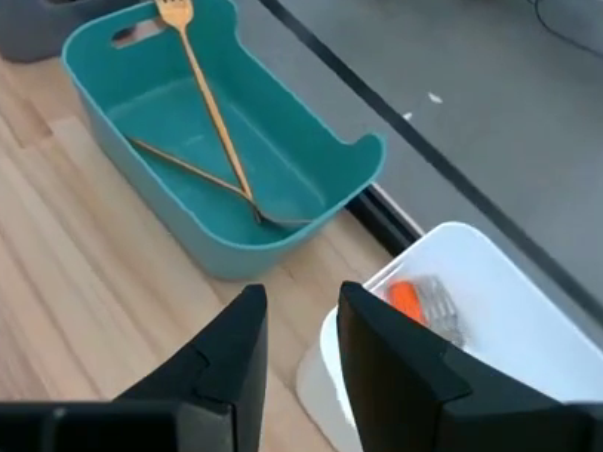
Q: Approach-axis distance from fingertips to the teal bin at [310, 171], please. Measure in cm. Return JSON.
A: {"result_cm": 27.5}
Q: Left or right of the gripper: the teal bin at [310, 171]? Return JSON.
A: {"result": "right"}
